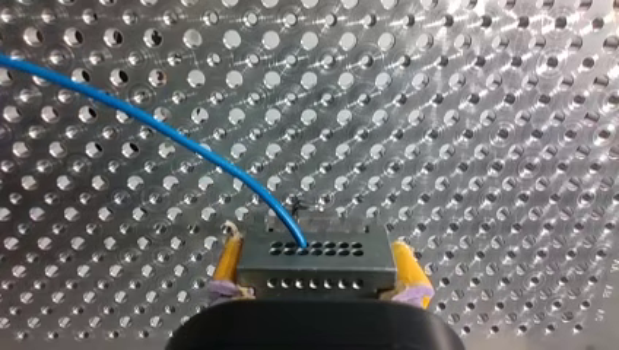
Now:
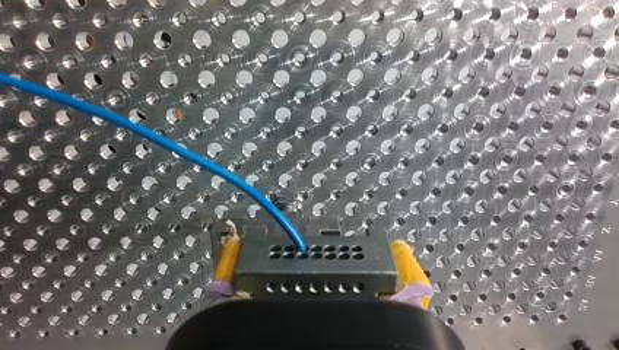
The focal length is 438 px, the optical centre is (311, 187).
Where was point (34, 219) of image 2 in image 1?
[50, 217]
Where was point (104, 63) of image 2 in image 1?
[131, 60]
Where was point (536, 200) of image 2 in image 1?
[557, 208]
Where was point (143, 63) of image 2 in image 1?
[171, 61]
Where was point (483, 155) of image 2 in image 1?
[507, 162]
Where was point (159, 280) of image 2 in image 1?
[175, 282]
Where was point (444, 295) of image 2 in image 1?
[462, 303]
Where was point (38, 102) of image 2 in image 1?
[62, 98]
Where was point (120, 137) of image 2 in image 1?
[143, 136]
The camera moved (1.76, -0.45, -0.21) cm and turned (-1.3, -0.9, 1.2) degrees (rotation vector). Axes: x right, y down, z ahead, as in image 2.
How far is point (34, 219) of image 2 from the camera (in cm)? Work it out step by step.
Match in image 1: (50, 217)
Lens distortion: small
Corrected for the turn = (50, 217) rotated by (1.3, 0.9, -1.2) degrees = (60, 212)
Disparity in x = 60 − 34 = 26 px
Pixels from centre = 60 − 311 = -251 px
Depth = (focal length × move right − pixels from centre × move ahead) ÷ disparity = (438 × 1.76 − (-251) × (-0.21)) ÷ 26 = (770.88 − 52.71) ÷ 26 = 718.17 ÷ 26 = 27.6 cm
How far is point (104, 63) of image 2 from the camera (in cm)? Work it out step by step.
Match in image 1: (131, 60)
Lens distortion: small
Corrected for the turn = (131, 60) rotated by (1.3, 0.9, -1.2) degrees = (135, 54)
Disparity in x = 135 − 104 = 31 px
Pixels from centre = 135 − 311 = -176 px
Depth = (focal length × move right − pixels from centre × move ahead) ÷ disparity = (438 × 1.76 − (-176) × (-0.21)) ÷ 31 = (770.88 − 36.96) ÷ 31 = 733.92 ÷ 31 = 23.7 cm
